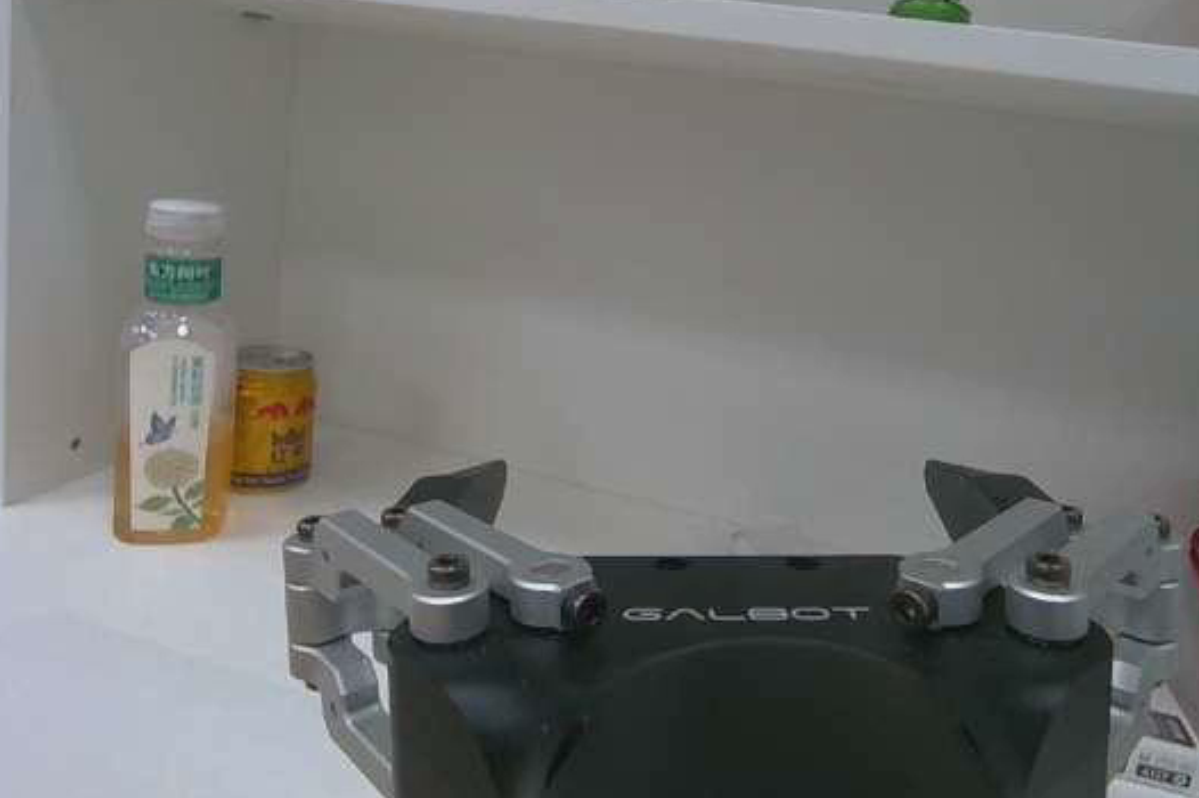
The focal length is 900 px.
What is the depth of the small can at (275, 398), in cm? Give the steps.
True span ≈ 9.5 cm
Endpoints: (272, 485), (278, 346)
Span in the image = √((278 - 272)² + (485 - 346)²) = 139 px
Distance = focal length · true span / span in the image = 900 · 9.5 / 139 = 61.5 cm
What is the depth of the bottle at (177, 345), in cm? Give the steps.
True span ≈ 20.2 cm
Endpoints: (170, 540), (183, 201)
Span in the image = √((183 - 170)² + (540 - 201)²) = 339 px
Distance = focal length · true span / span in the image = 900 · 20.2 / 339 = 53.6 cm
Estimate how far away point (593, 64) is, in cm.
66.0
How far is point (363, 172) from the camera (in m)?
0.720
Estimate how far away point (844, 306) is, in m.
0.631
